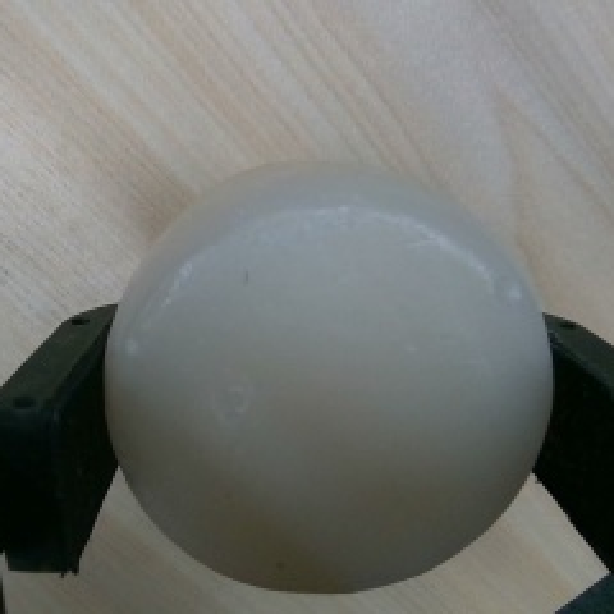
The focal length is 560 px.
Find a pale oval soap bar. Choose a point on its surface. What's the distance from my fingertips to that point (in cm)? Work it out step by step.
Where the fingertips would meet: pixel (308, 349), depth ~ 11.2 cm
Pale oval soap bar: pixel (328, 387), depth ~ 7.4 cm
Ahead = object depth - fingertip depth = 7.4 - 11.2 = -3.8 cm
Right of the fingertips ~ 0.0 cm
Down from the fingertips ~ 0.2 cm
Total distance = sqrt(ahead**2 + right**2 + down**2) = sqrt((-3.8)**2 + 0.0**2 + 0.2**2) = 3.8 cm
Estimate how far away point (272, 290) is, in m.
0.071
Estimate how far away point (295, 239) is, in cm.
7.0
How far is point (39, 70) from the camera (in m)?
0.124
